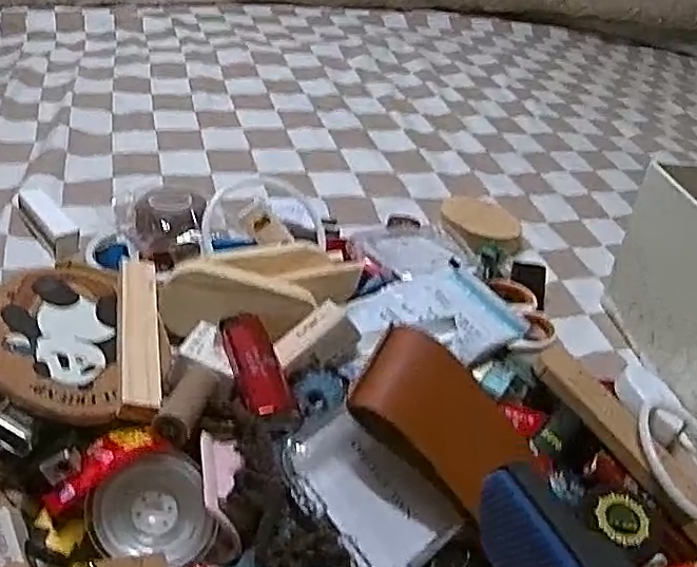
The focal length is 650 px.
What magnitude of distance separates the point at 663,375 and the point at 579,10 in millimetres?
827

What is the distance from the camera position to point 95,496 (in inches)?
9.96

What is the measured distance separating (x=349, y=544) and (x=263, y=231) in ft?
0.742

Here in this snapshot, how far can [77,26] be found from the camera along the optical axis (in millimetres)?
765

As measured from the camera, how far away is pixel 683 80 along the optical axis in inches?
40.04

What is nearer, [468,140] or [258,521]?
[258,521]

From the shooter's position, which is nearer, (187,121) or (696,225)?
(696,225)

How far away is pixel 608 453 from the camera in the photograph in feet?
1.067

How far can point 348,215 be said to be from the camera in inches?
19.78

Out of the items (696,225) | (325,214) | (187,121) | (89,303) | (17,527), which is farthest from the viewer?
(187,121)

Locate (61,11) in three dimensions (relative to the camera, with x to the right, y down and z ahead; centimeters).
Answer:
(-39.3, -39.5, 80.5)

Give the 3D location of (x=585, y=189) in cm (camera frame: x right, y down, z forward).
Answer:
(24.2, -9.1, 62.0)

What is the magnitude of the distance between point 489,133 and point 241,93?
26.6cm

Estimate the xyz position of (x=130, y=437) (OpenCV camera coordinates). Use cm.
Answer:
(-9.3, 6.8, 26.5)

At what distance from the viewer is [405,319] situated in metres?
0.350

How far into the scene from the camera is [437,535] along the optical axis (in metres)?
0.256

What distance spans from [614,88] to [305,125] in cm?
54.7

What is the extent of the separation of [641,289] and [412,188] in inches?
8.39

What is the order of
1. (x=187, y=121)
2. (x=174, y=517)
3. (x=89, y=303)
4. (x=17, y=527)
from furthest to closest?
1. (x=187, y=121)
2. (x=89, y=303)
3. (x=174, y=517)
4. (x=17, y=527)

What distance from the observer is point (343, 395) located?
289mm

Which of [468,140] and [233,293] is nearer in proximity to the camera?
[233,293]

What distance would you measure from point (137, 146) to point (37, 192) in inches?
4.57

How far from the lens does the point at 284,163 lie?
550 millimetres
